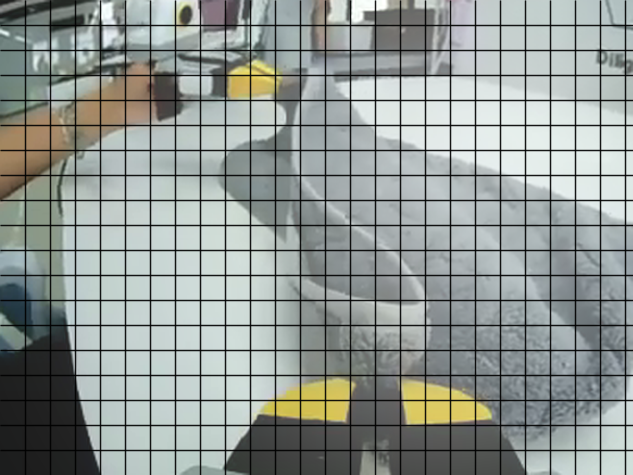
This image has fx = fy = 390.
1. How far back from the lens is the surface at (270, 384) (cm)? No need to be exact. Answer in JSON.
{"value_cm": 16}
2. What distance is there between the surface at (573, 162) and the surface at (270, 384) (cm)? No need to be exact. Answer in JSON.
{"value_cm": 45}
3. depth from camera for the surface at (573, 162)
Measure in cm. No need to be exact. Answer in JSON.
{"value_cm": 41}
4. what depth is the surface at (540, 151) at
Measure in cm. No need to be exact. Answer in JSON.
{"value_cm": 44}
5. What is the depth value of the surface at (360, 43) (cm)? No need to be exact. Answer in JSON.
{"value_cm": 244}
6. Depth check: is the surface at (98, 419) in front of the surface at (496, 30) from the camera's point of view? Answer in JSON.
{"value": true}
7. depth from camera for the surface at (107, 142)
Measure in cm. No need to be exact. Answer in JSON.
{"value_cm": 56}
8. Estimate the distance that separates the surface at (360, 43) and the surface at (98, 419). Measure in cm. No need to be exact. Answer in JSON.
{"value_cm": 274}
